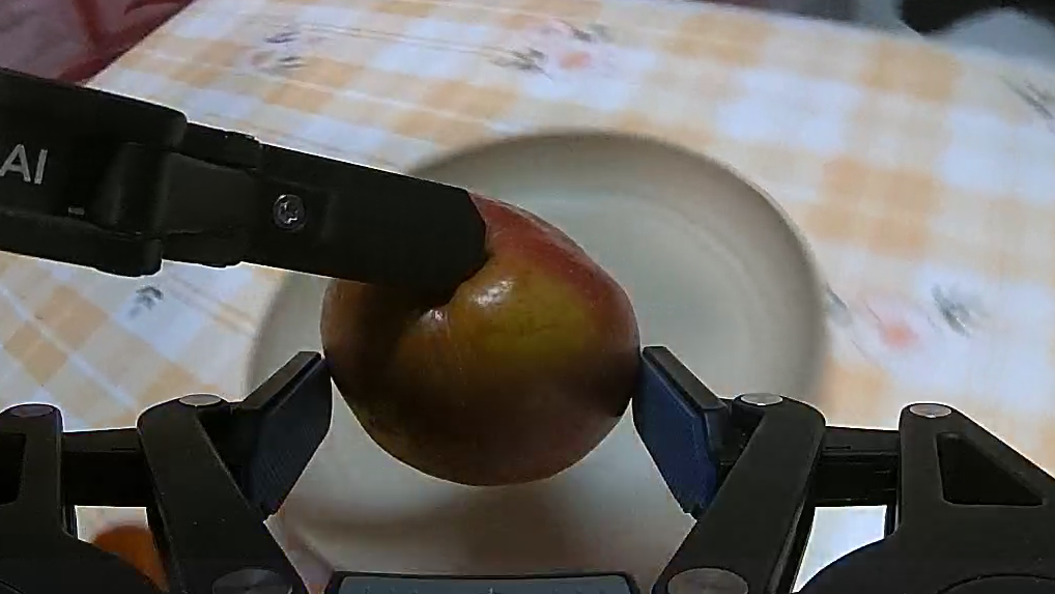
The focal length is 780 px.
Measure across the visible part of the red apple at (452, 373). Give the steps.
Real span ≈ 5.3 cm
Endpoints: (364, 427), (610, 278)
Span in pixels = √((610 − 364)² + (427 − 278)²) = 288 px
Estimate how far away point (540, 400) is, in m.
0.13
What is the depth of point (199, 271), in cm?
34.6
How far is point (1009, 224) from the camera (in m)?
0.26
